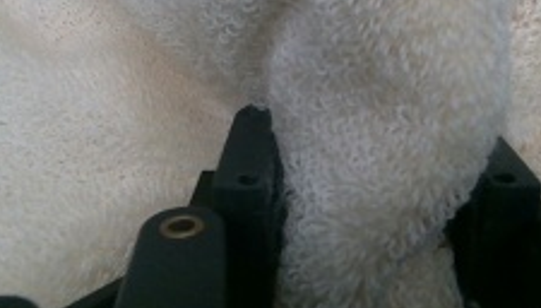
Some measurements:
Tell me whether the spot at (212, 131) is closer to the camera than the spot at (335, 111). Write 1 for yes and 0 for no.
0

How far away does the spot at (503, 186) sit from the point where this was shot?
7.4 cm

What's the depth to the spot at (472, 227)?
7.8 cm

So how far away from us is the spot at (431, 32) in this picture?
7.1 cm

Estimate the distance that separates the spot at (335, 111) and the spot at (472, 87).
2.0 cm

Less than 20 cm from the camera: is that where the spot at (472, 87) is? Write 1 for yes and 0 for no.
1

